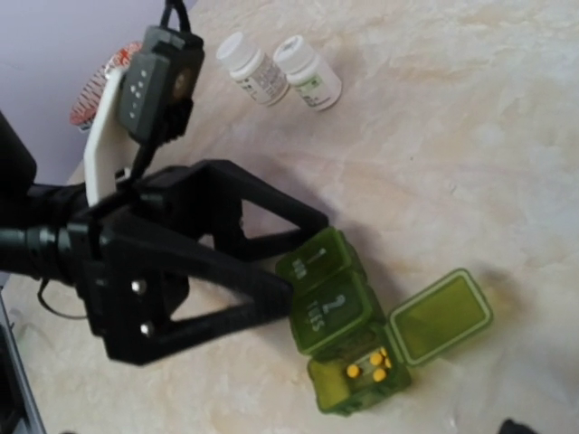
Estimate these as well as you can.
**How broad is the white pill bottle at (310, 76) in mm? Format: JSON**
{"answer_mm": 29}

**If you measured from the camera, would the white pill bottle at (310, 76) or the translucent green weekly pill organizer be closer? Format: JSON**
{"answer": "translucent green weekly pill organizer"}

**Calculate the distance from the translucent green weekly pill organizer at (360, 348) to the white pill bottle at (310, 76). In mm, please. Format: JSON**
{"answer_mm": 188}

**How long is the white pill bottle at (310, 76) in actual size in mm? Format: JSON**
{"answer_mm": 55}

